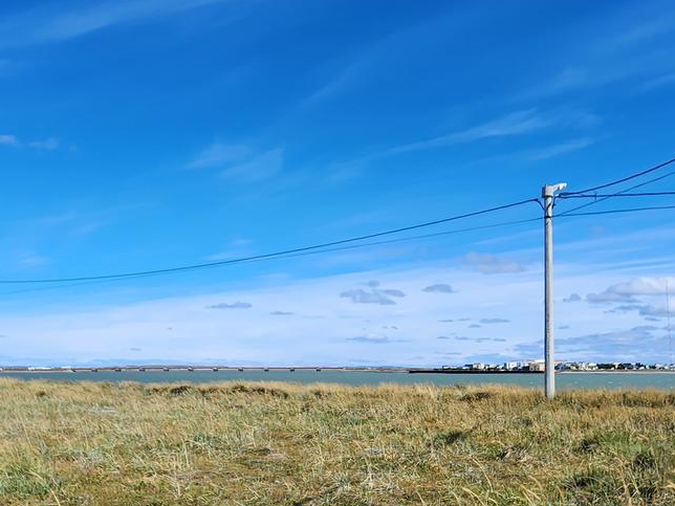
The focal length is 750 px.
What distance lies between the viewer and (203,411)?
23.2 metres

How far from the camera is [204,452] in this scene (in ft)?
47.9

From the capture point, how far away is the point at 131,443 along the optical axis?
1590cm

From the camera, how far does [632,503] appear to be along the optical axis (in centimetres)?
911

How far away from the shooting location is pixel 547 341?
23295 millimetres

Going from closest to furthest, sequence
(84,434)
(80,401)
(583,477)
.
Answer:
1. (583,477)
2. (84,434)
3. (80,401)

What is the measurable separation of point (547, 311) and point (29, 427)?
15.4 m

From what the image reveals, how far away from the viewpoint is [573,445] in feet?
44.4

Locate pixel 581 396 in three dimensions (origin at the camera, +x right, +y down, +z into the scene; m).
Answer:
(7.33, 4.39, 22.49)

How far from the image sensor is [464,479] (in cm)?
1128

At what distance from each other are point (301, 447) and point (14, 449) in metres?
5.89

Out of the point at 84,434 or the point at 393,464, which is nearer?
the point at 393,464

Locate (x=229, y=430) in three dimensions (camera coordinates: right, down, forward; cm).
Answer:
(-254, 420, 1746)

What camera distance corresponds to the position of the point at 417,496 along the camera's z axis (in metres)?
10.4

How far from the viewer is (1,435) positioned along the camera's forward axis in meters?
18.6

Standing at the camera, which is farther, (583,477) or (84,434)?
(84,434)

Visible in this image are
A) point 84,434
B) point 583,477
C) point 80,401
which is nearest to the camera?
point 583,477

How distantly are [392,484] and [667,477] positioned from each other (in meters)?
3.87

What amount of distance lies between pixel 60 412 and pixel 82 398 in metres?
7.20

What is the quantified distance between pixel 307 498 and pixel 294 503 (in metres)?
0.32

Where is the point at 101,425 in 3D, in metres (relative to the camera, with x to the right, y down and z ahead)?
(-6.20, 4.59, 19.54)

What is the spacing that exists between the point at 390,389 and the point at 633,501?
65.1ft
